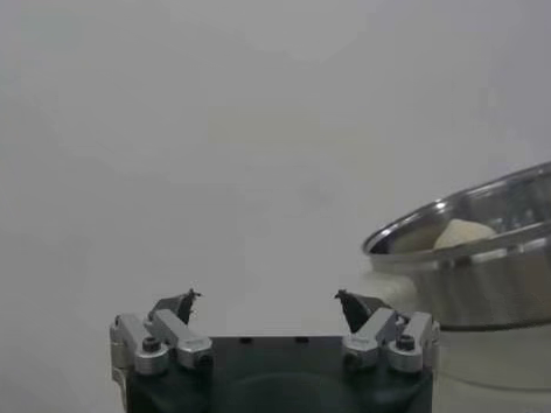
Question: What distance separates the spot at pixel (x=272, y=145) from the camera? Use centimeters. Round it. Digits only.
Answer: 67

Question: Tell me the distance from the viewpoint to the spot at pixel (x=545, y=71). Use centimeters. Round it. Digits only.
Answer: 73

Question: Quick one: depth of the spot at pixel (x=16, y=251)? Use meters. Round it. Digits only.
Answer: 0.61

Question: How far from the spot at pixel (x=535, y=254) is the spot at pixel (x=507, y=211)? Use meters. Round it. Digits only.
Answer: 0.25

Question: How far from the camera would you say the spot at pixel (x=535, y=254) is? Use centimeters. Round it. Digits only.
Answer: 29

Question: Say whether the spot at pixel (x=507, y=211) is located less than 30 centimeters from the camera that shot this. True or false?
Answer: false

